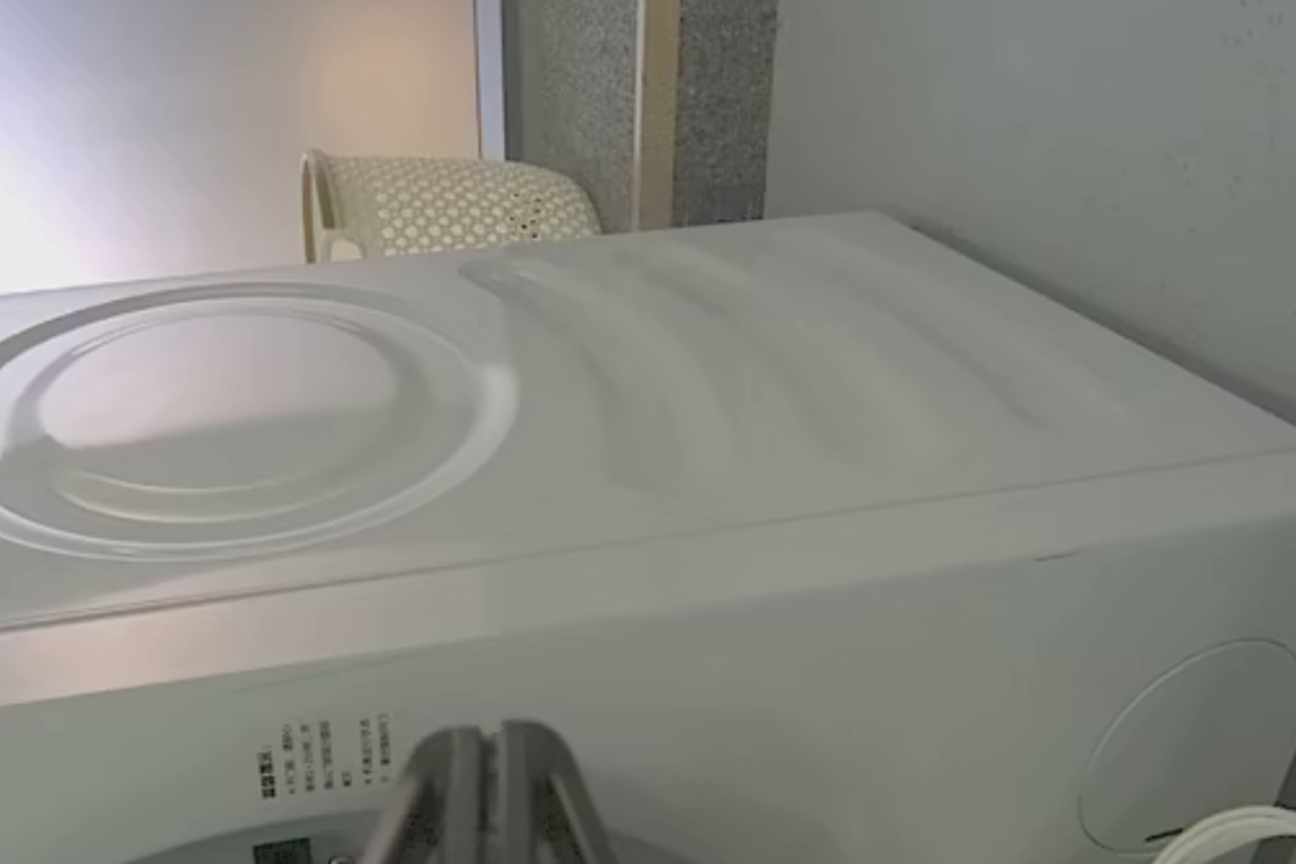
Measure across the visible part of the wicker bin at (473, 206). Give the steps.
Real size ≈ 24.1 cm
Edge pixels: (301, 206), (593, 206)
Size in pixels = 593 - 301 = 292 px
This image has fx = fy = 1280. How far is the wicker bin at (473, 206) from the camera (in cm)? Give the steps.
Depth = focal length * real size / size in pixels = 1280 * 24.1 / 292 = 105.6 cm
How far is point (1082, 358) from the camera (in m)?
0.64
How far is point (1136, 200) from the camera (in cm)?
68.8
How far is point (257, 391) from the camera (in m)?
0.60
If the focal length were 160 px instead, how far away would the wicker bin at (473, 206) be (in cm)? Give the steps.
Depth = focal length * real size / size in pixels = 160 * 24.1 / 292 = 13.2 cm
